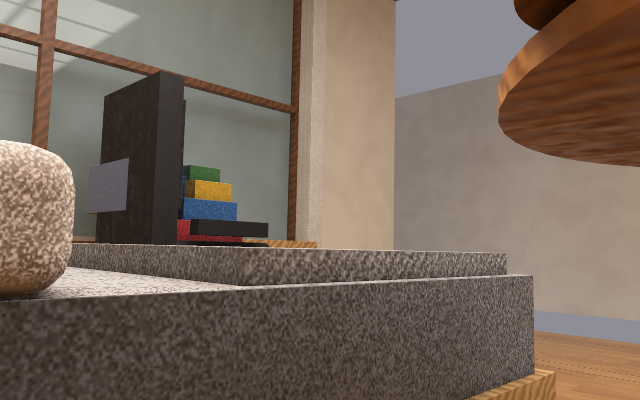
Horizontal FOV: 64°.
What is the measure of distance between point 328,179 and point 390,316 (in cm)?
270.8

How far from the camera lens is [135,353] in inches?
24.51

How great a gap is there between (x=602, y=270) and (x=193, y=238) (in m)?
4.538

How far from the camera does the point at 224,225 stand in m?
1.965

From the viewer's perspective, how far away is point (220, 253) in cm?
83.8

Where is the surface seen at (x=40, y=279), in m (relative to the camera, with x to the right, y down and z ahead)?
(-0.296, 0.084, 0.547)

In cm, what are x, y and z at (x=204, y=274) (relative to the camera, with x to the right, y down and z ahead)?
(-19.4, 12.5, 86.5)

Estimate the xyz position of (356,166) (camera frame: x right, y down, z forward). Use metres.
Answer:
(0.275, -0.253, 3.886)

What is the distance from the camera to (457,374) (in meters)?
1.140

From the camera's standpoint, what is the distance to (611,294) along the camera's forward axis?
16.528ft

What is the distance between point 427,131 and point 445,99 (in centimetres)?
46.0

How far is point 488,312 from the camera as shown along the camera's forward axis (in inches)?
49.39

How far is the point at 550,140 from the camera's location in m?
0.774

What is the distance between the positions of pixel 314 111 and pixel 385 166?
104.5 cm

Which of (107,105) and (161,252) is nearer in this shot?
(161,252)

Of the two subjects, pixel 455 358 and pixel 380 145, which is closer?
pixel 455 358

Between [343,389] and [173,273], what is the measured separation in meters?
0.365

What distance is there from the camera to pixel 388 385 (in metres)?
0.965

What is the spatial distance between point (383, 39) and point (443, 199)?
2.791 meters

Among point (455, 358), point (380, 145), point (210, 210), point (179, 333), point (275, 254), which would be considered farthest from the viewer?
point (380, 145)

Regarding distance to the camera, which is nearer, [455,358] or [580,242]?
[455,358]

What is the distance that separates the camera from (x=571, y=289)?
5301mm

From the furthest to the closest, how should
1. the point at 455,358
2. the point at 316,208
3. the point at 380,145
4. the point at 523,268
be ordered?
1. the point at 523,268
2. the point at 380,145
3. the point at 316,208
4. the point at 455,358
